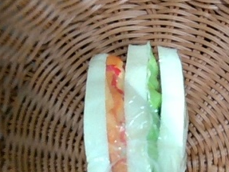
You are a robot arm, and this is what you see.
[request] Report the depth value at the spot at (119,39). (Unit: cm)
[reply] 21 cm
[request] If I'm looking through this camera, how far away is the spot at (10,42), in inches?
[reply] 8 in
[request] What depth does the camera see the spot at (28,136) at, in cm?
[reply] 23 cm
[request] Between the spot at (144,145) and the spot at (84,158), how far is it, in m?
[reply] 0.08 m
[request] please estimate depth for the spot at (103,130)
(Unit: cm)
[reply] 15 cm
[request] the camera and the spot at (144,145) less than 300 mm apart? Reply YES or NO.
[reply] YES
